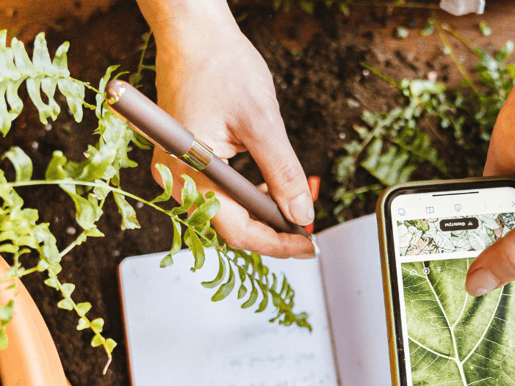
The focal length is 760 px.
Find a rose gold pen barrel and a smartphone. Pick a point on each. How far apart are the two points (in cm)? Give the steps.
Rose gold pen barrel: pixel (192, 153), depth: about 33.9 cm
Smartphone: pixel (466, 346), depth: about 37.7 cm
Offset in the image plane: about 15.6 cm
Depth offset = 37.7 - 33.9 = 3.8 cm
Total distance = sqrt(offset in the image plane^2 + depth offset^2) = sqrt(15.6^2 + 3.8^2) = 16.1 cm
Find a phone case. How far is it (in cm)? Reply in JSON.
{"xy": [397, 373], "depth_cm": 37.2}
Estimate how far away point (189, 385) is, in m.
0.438
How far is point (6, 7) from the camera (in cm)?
48.6
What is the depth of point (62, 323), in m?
0.442
